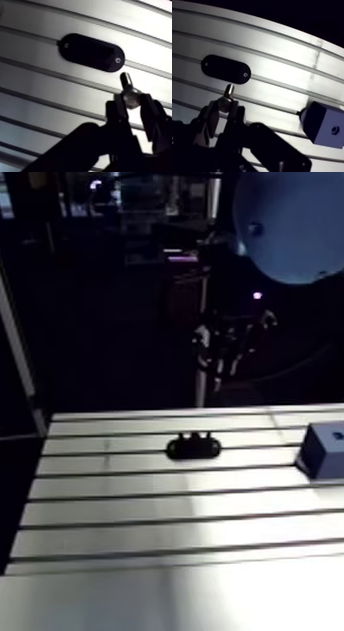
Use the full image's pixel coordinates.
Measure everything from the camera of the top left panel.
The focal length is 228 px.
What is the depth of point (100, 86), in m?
0.373
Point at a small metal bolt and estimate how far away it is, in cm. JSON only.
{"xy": [127, 87], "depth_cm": 18.6}
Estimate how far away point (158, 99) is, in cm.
37.6
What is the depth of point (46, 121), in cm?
37.2
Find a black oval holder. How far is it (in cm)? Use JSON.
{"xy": [91, 52], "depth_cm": 34.6}
